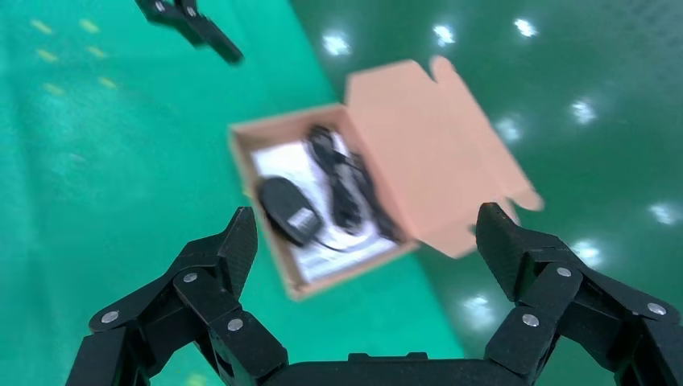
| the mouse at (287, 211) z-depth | 0.471 metres |
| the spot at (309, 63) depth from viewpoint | 0.646 metres |
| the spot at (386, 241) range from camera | 0.519 metres |
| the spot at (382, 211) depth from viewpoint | 0.536 metres |
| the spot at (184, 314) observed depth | 0.097 metres |
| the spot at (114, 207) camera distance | 0.437 metres |
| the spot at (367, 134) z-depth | 0.553 metres |
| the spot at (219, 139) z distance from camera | 0.522 metres |
